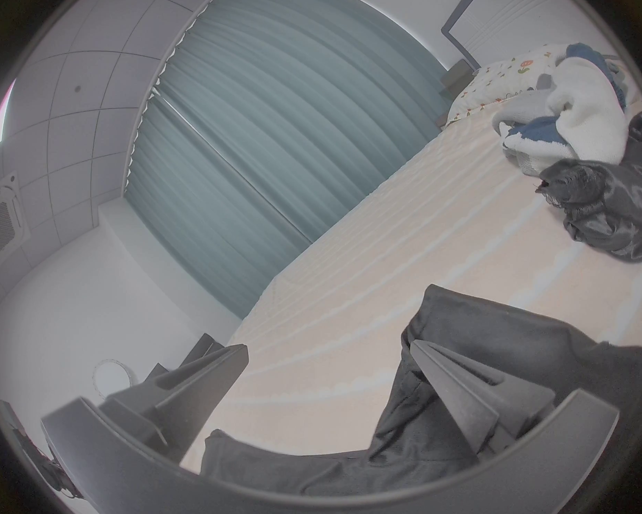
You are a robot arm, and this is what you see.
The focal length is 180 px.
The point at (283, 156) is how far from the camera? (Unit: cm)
125.6 cm
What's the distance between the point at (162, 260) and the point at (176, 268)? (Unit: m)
0.222 m
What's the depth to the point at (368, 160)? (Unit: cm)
115.9 cm
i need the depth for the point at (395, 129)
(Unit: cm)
101.7 cm
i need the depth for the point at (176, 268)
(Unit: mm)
2013 mm
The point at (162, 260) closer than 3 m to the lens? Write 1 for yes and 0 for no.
1
